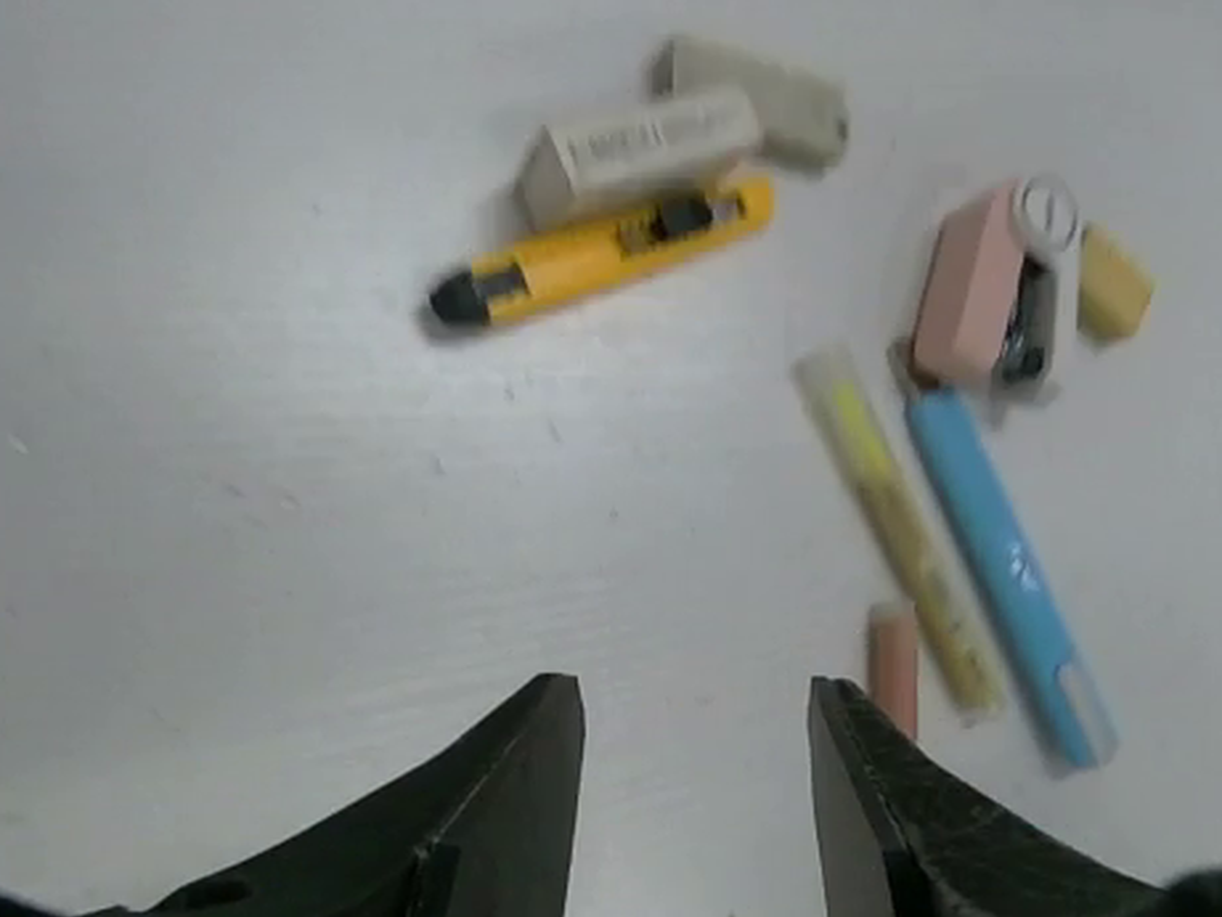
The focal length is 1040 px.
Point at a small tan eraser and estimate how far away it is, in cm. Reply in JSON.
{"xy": [1114, 282], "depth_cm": 33.1}
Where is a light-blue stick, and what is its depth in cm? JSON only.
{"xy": [1011, 576], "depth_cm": 30.9}
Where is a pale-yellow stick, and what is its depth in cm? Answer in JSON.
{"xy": [894, 523], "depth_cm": 29.4}
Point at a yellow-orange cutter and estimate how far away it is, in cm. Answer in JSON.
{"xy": [597, 250], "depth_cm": 26.0}
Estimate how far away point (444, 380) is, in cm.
24.5
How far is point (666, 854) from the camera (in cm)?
26.3
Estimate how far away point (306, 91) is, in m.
0.235
